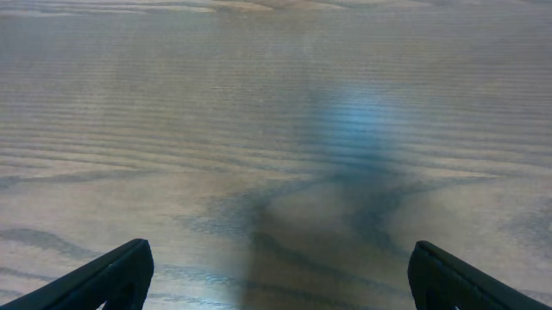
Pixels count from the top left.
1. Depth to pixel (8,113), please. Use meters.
Relative to the camera, pixel (8,113) sits at a depth of 0.250 meters.
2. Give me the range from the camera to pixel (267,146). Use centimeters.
The camera sees pixel (267,146) at a depth of 21.8 centimeters.
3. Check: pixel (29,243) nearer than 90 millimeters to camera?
no
